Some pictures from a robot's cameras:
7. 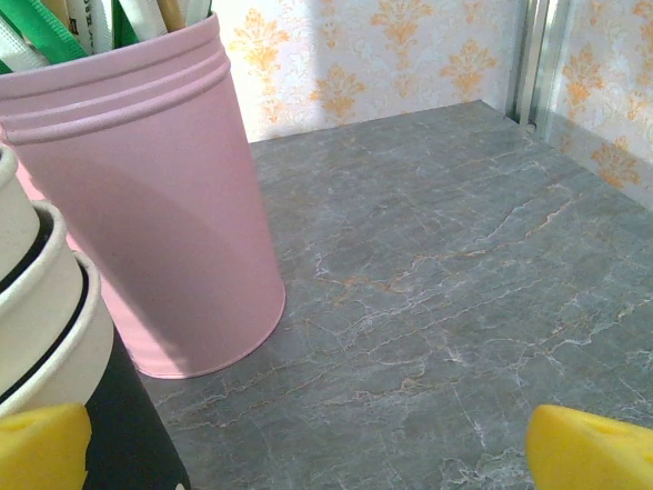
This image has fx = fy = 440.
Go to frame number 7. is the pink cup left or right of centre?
Left.
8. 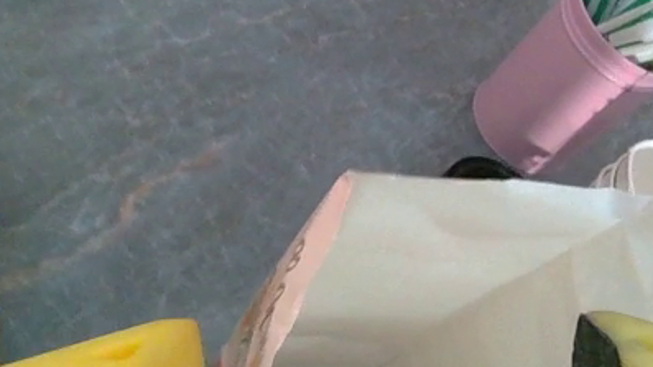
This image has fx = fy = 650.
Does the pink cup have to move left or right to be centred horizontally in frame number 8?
Left.
